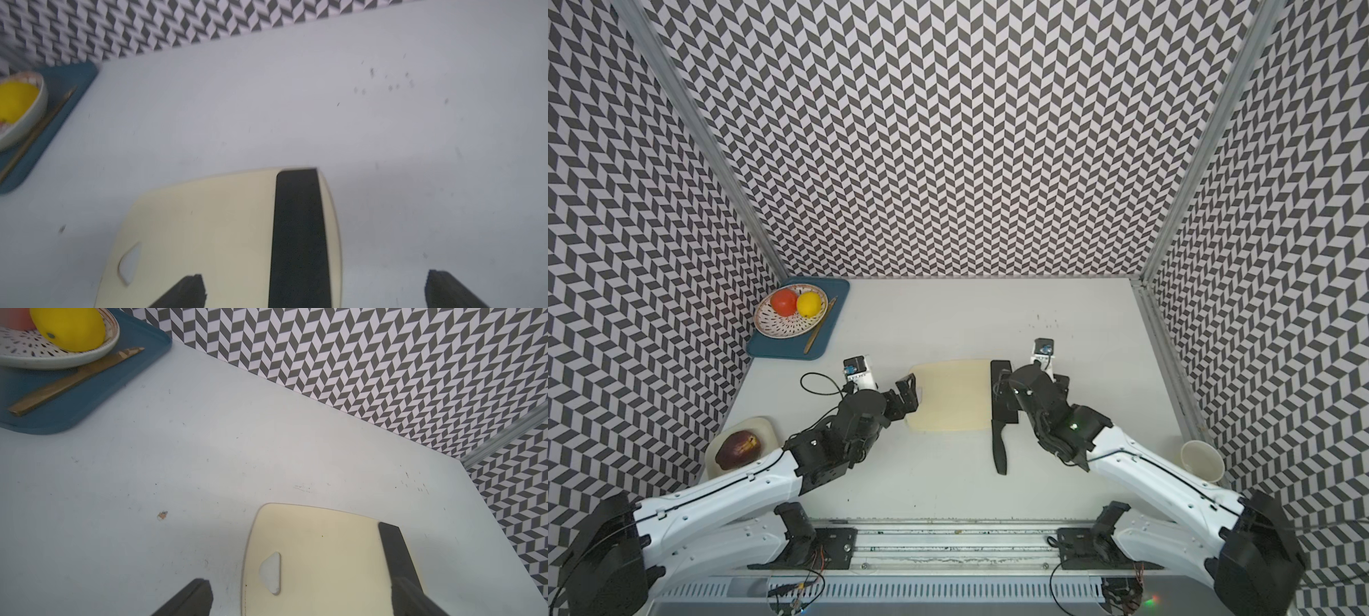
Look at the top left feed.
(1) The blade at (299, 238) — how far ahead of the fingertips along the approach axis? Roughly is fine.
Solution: Roughly 13 cm.
